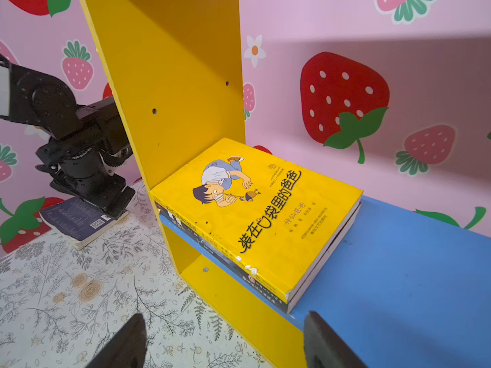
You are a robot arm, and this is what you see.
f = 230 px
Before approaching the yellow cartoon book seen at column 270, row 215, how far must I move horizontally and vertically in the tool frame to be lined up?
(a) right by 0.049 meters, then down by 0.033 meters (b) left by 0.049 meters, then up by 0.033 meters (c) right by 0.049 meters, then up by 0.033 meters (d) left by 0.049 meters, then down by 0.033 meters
a
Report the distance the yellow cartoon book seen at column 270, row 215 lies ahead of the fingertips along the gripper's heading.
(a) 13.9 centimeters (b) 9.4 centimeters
a
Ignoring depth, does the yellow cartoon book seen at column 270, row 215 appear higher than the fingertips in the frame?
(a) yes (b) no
a
